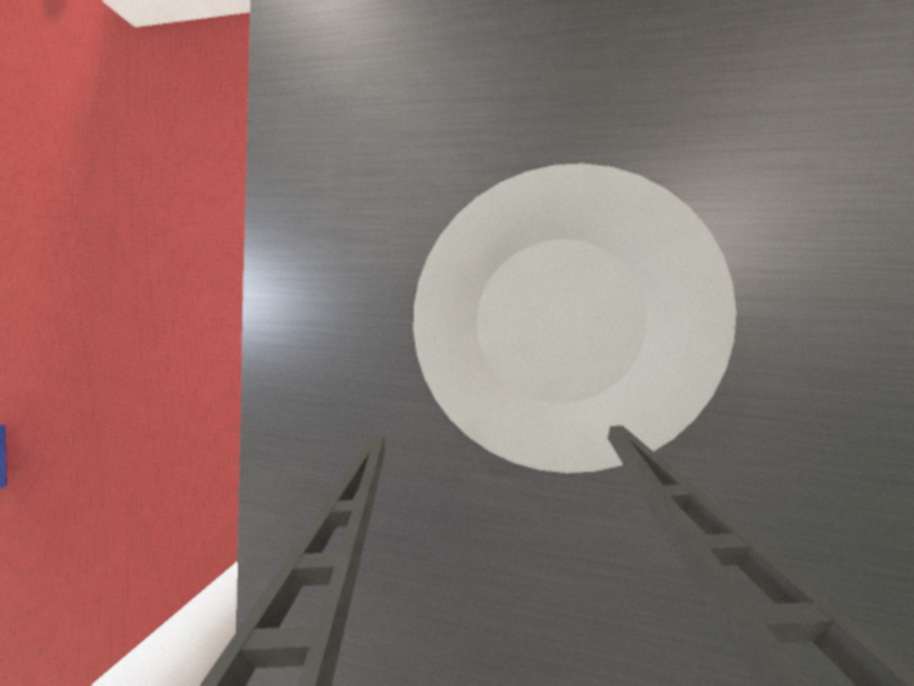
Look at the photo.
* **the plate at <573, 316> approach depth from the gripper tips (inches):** 4
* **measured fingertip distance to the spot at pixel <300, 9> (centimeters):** 30
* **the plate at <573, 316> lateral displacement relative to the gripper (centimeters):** 6 to the right
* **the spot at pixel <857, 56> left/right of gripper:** right
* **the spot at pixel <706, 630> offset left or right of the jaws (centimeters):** 13 to the right
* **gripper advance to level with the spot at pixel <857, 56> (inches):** 5
